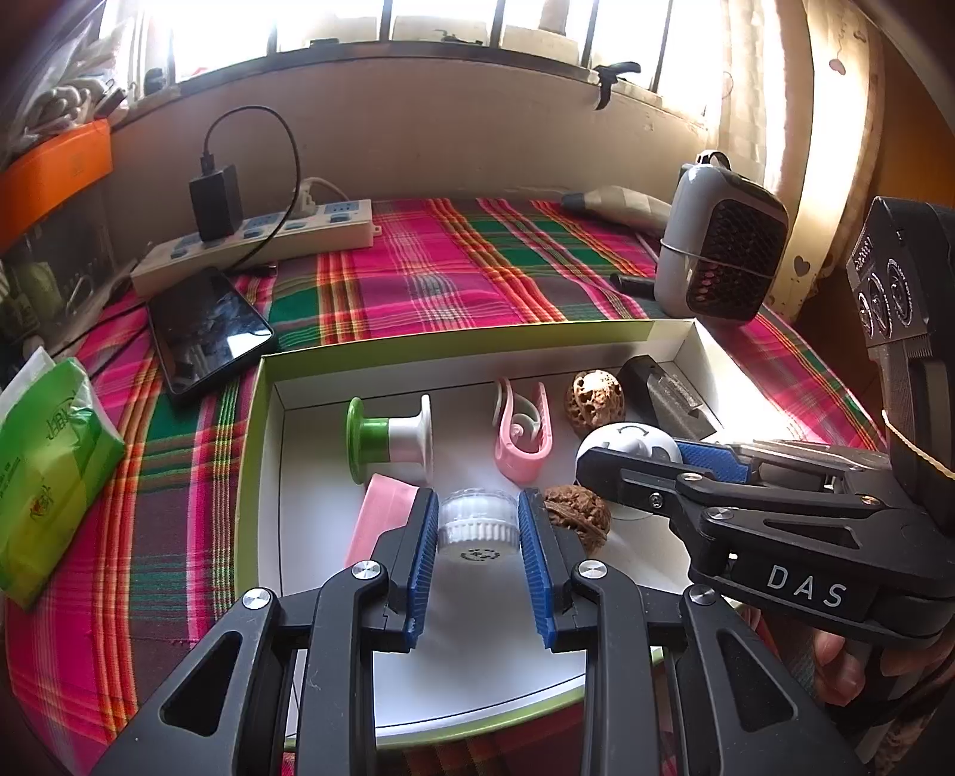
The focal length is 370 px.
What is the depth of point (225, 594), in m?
0.103
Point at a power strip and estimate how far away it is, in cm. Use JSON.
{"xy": [339, 224], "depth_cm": 27.4}
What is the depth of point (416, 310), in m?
0.230
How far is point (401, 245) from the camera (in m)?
0.302
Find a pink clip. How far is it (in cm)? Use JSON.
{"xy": [525, 437], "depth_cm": 15.2}
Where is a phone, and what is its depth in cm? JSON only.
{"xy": [210, 335], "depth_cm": 18.7}
